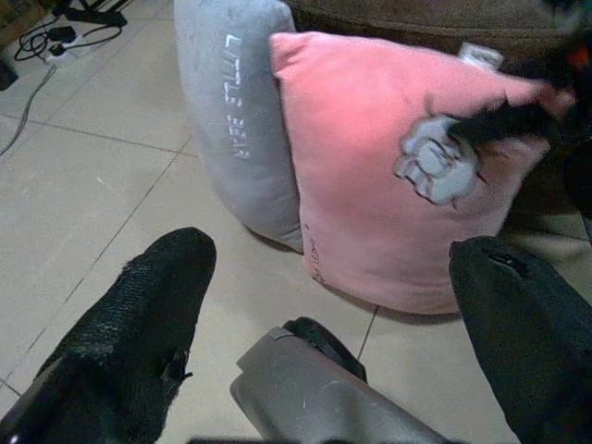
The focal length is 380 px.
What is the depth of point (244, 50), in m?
0.402
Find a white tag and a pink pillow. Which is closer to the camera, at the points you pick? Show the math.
White tag: pixel (484, 57), depth ≈ 33.5 cm
Pink pillow: pixel (391, 191), depth ≈ 37.5 cm
Comparison: 33.5 < 37.5
Closer: white tag
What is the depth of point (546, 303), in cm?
6.8
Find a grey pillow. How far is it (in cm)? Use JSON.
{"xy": [231, 92], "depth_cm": 43.8}
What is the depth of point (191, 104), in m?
0.516
